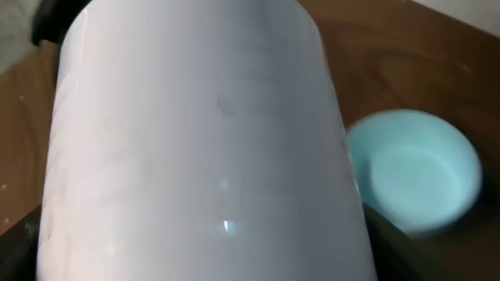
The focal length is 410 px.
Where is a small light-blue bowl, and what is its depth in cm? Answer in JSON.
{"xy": [414, 160], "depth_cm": 40.3}
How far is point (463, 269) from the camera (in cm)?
33.2
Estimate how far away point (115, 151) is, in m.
0.075
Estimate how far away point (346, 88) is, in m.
0.505
